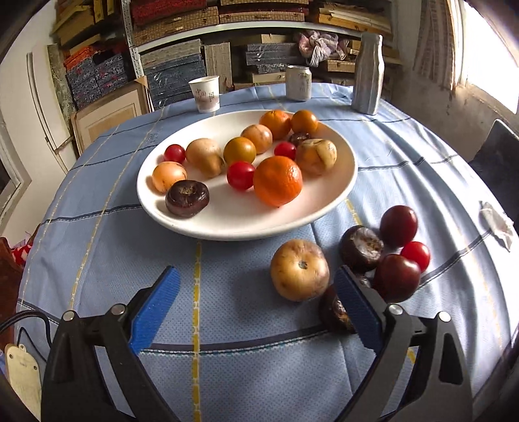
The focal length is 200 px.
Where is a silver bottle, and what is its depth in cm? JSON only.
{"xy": [370, 62], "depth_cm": 28.9}
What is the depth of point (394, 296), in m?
0.107
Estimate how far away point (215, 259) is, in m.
0.167
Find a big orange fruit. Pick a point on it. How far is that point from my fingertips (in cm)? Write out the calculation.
Where the fingertips would meet: pixel (256, 266), depth ≈ 13.1 cm
Big orange fruit: pixel (278, 178), depth ≈ 16.4 cm
Forward = object depth − fingertip depth = 16.4 − 13.1 = 3.3 cm
Right of the fingertips ≈ 1.8 cm
Down from the fingertips ≈ -6.5 cm
Straight-line distance = √(forward² + right² + down²) = √(3.3² + 1.8² + (-6.5)²) = 7.5 cm
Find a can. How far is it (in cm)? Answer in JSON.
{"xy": [298, 78], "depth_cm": 38.2}
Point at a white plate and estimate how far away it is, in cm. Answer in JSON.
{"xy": [233, 214], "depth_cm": 18.7}
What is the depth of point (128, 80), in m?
0.903
